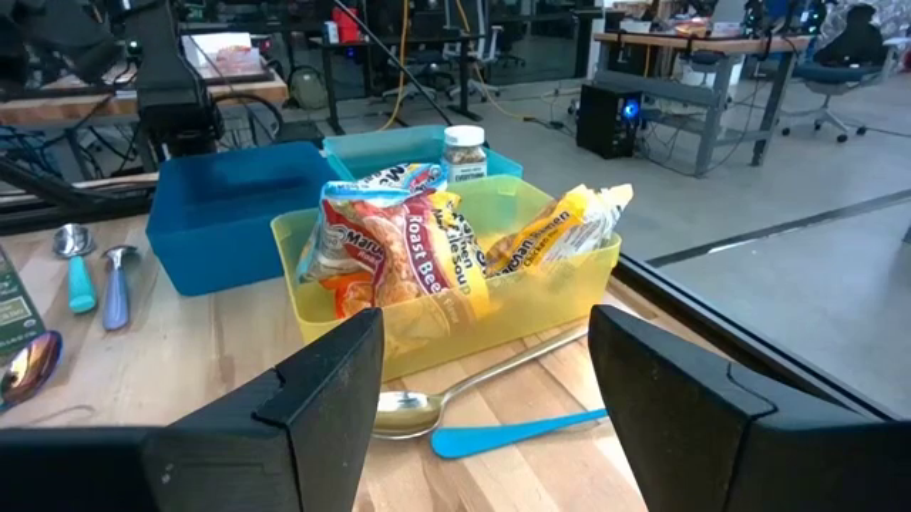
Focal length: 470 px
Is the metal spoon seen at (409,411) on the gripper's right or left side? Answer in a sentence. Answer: In this image, the metal spoon seen at (409,411) sits on the gripper's left.
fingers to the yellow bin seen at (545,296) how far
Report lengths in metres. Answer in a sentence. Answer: Measured at the fingertips, my distance to the yellow bin is 0.248 m.
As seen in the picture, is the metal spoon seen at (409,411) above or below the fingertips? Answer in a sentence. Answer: In the picture, the metal spoon seen at (409,411) is below the fingertips.
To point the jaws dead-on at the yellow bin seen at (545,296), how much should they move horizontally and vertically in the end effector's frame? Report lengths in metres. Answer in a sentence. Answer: The in-plane displacement from the gripper axis to the yellow bin seen at (545,296) amounts to 0.059 m right and 0.098 m down.
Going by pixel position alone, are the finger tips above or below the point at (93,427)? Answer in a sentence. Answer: In the photo, the finger tips are above the point at (93,427).
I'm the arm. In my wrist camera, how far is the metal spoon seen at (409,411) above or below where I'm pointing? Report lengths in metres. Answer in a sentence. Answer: To line the gripper up with the metal spoon seen at (409,411) in its own frame, it must move 0.135 m down.
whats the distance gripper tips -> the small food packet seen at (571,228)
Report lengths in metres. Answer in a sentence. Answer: The small food packet seen at (571,228) is located 0.236 m from the end effector's fingertips.
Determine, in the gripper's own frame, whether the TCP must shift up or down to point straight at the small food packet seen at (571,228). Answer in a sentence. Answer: In gripper coordinates, pointing straight at the small food packet seen at (571,228) requires the gripper to move down.
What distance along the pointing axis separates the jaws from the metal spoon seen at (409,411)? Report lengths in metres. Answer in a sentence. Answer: Ignoring sideways offset, the metal spoon seen at (409,411) is ahead of the fingertips along the approach axis by 0.135 m.
